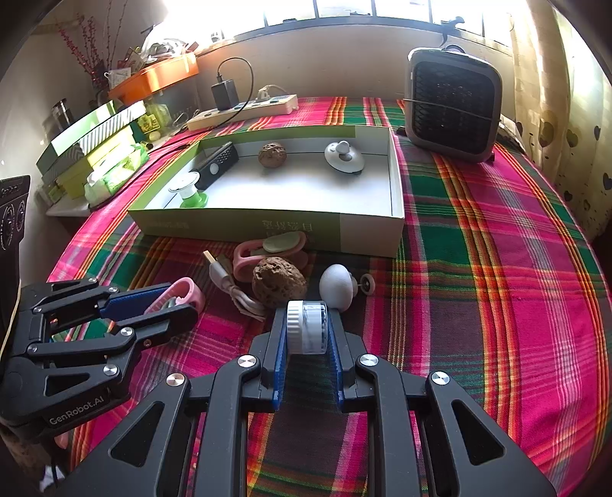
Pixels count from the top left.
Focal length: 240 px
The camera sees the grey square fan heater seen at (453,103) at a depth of seven inches.
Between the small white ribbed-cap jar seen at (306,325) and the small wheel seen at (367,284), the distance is two inches.
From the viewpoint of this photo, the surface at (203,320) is five inches away.
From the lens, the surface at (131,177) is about thirteen inches away.
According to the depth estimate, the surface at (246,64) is eighteen inches from the camera.
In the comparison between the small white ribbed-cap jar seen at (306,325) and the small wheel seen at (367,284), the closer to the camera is the small white ribbed-cap jar.
